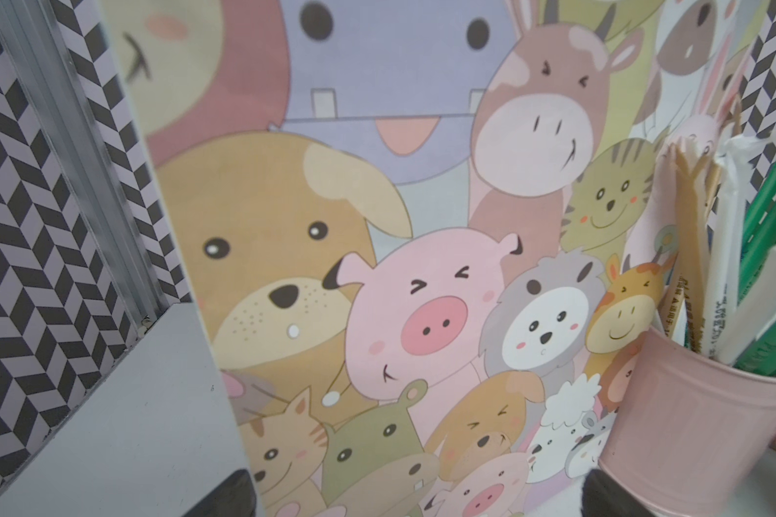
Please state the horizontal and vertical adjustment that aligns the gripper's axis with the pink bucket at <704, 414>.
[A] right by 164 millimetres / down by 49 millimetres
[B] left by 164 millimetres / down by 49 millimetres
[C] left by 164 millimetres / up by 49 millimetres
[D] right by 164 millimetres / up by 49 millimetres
[A]
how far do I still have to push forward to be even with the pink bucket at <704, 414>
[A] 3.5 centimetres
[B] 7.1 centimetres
[B]
